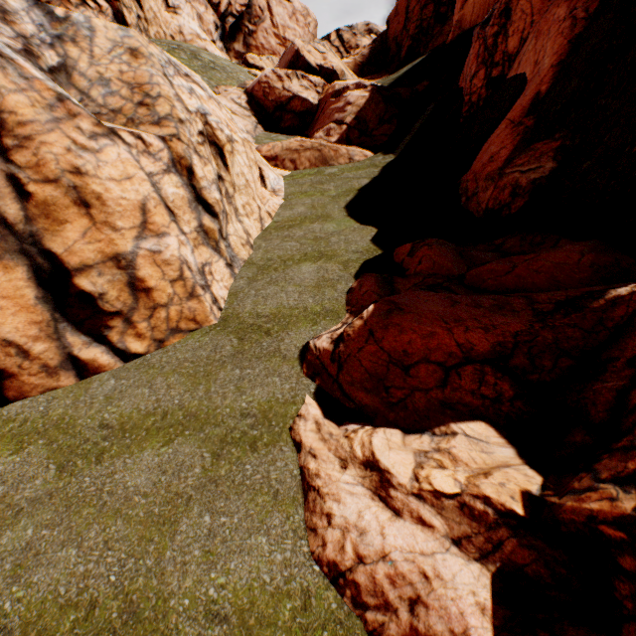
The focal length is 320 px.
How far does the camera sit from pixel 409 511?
466 centimetres

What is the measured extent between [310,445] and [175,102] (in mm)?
10466

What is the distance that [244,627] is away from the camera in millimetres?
4156

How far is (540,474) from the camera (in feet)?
15.7

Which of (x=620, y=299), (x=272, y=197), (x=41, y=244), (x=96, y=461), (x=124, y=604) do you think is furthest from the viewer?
(x=272, y=197)

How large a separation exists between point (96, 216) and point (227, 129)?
6266 millimetres

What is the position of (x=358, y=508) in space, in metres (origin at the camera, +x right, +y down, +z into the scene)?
(0.62, 2.92, 4.88)

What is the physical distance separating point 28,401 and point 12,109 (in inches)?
249

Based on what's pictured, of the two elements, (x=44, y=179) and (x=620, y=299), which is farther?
(x=44, y=179)

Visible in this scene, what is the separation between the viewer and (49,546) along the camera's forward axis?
5090mm

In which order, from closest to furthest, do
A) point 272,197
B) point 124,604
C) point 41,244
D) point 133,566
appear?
point 124,604
point 133,566
point 41,244
point 272,197

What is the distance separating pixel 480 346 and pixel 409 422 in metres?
1.98

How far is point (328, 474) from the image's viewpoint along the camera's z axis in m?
5.35

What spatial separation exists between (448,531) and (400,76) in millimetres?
38204

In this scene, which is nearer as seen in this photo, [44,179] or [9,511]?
[9,511]

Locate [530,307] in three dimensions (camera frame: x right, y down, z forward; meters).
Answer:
(4.03, -0.20, 6.05)

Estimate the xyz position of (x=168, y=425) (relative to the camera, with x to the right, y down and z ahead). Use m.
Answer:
(-3.08, 2.22, 6.54)

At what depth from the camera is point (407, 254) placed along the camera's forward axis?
394 inches

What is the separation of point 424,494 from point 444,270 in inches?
226

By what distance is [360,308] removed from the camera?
8.47m

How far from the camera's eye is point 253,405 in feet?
22.0

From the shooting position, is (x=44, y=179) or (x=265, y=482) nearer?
(x=265, y=482)

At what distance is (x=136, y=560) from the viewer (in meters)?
4.80
